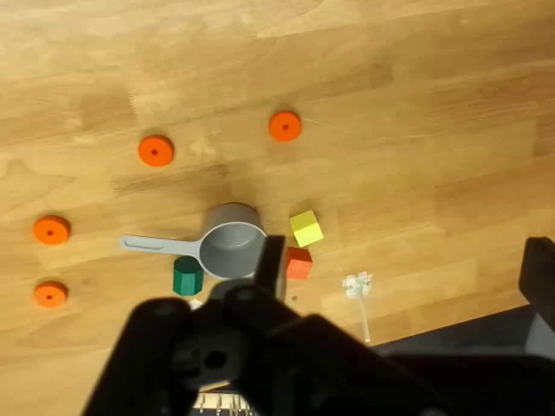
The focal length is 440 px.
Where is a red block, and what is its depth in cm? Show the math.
Location: (298, 255)
Edge pixels: (299, 248), (299, 279)
Size in pixels = 279 - 248 = 31 px
Real size ≈ 4.2 cm
Depth = focal length · real size / size in pixels = 440 · 4.2 / 31 = 59.6 cm
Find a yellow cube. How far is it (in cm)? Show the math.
Location: (306, 228)
Edge pixels: (300, 214), (311, 242)
Size in pixels = √((311 - 300)² + (242 - 214)²) = 30 px
Real size ≈ 4.0 cm
Depth = focal length · real size / size in pixels = 440 · 4.0 / 30 = 58.7 cm
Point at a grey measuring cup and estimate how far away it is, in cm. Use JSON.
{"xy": [225, 251], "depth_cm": 58.6}
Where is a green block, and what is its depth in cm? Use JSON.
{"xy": [188, 272], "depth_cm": 55.6}
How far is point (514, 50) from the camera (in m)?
0.549
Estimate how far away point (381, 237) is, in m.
0.648
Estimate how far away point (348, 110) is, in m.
0.537
